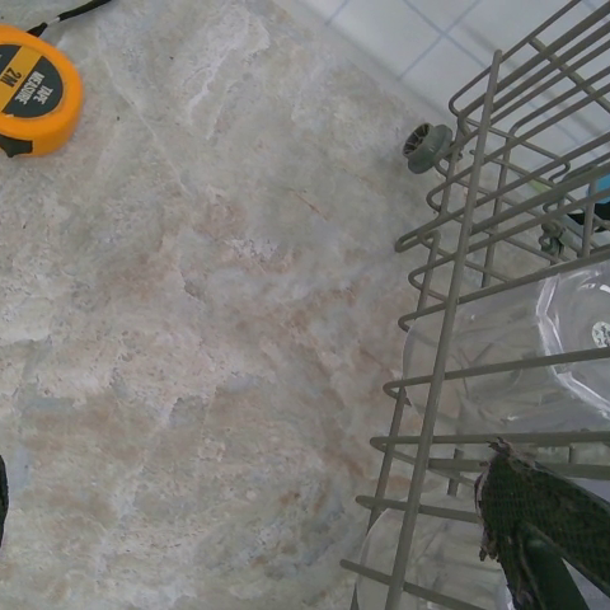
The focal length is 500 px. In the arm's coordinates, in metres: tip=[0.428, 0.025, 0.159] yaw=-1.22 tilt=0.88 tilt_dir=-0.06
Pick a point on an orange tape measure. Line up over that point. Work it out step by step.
Orange tape measure: pixel (5, 89)
Spot straight below the gripper: (101, 470)
Offset right in the image ≈ -0.061 m
Offset up in the image ≈ 0.174 m
Image right, in the arm's axes = (cos(yaw), sin(yaw)) = (cos(-1.22), sin(-1.22)) = (0.344, -0.939)
Image up, in the arm's axes = (-sin(yaw), cos(yaw)) = (0.939, 0.344)
Move = offset right · image right + offset up · image up = -0.061 · (0.344, -0.939) + 0.174 · (0.939, 0.344) = (0.142, 0.117) m
Target = tip + move = (0.428, 0.025) + (0.142, 0.117) = (0.570, 0.142) m
Length of the move = √(0.142² + 0.117²) = 0.184 m
Lined up before moving (within 0.02 m)? 0.184 ≥ 0.02, so no
